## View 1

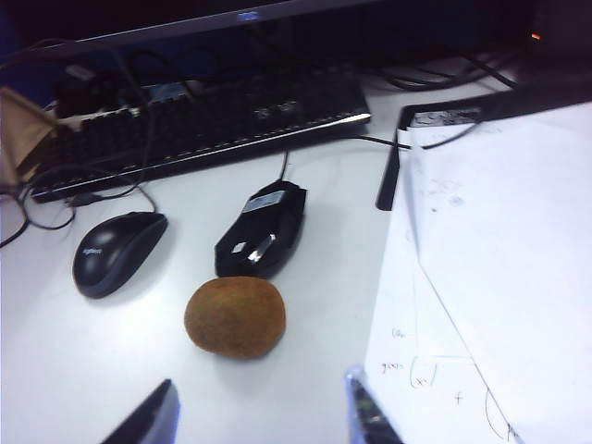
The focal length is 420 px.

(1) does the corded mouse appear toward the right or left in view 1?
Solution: Left
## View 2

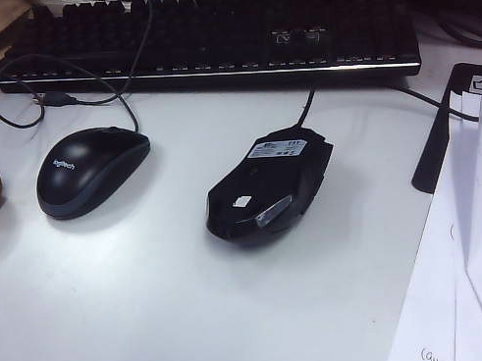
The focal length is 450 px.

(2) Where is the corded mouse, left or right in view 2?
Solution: Left
